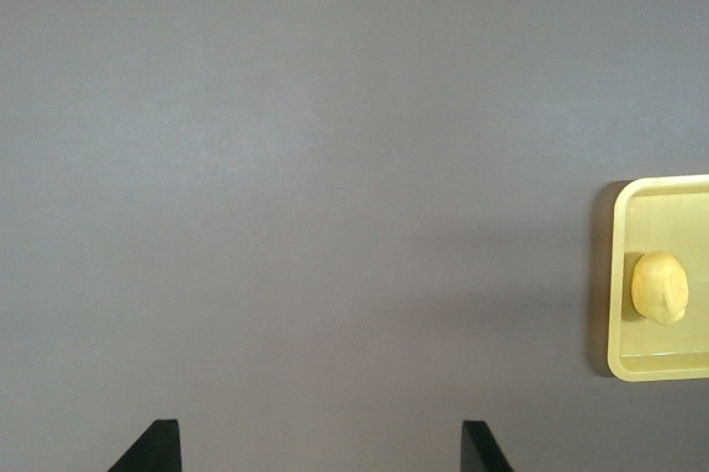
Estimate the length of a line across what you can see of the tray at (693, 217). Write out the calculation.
Physical span: about 26.3 cm
Edges: (674, 176), (674, 378)
Span in the image = 378 - 176 = 202 px
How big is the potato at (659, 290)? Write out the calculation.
Physical span: about 8.8 cm
Edges: (659, 253), (659, 323)
Span in the image = 323 - 253 = 70 px
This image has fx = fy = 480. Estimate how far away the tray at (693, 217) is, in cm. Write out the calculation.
Distance = focal length * physical span / span in the image = 480 * 26.3 / 202 = 62.5 cm
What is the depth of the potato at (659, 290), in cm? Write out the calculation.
Distance = focal length * physical span / span in the image = 480 * 8.8 / 70 = 60.3 cm
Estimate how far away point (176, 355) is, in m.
0.649
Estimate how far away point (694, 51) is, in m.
0.565
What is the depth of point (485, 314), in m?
0.630
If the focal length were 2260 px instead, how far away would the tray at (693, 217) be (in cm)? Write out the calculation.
Distance = focal length * physical span / span in the image = 2260 * 26.3 / 202 = 294.2 cm
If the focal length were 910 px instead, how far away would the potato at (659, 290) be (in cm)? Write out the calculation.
Distance = focal length * physical span / span in the image = 910 * 8.8 / 70 = 114.4 cm
